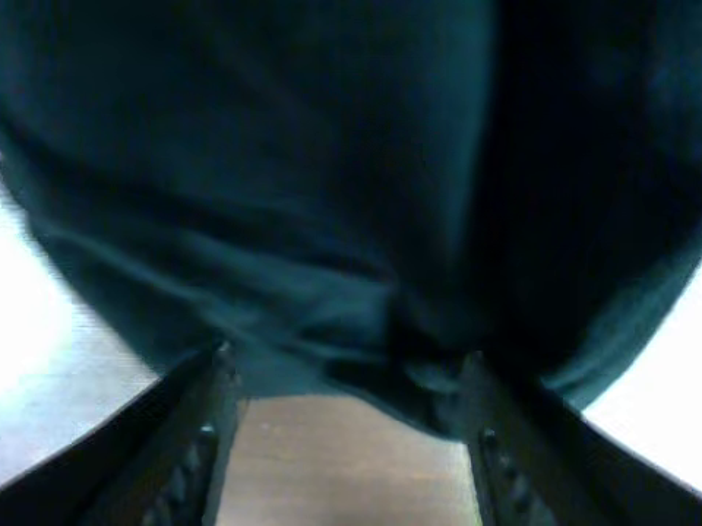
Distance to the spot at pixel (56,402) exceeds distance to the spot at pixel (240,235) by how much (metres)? around 0.083 metres
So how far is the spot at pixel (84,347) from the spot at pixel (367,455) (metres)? around 0.142 metres
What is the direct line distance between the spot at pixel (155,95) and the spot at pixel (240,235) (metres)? around 0.045 metres
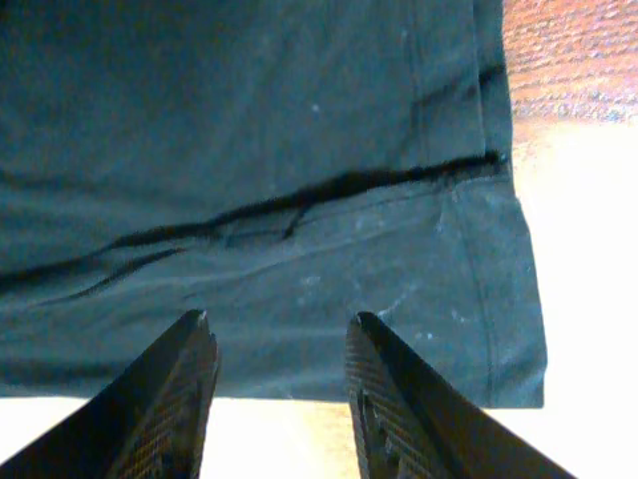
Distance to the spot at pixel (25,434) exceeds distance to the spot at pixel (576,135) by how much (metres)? around 0.129 metres
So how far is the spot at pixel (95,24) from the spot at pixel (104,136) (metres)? around 0.053 metres
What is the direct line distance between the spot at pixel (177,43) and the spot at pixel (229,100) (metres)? around 0.036 metres
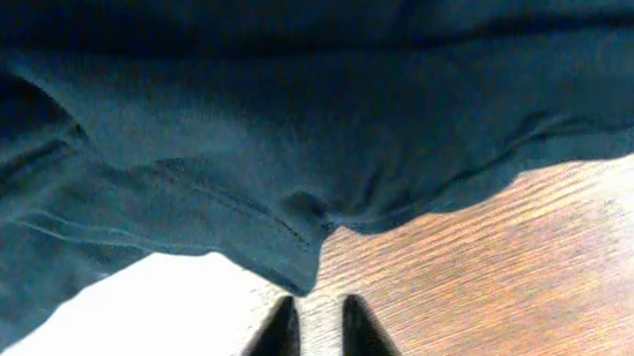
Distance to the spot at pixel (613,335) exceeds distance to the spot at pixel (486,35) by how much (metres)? around 0.058 metres
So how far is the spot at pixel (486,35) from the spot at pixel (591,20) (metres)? around 0.025 metres
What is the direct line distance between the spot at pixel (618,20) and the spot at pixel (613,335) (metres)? around 0.118 metres
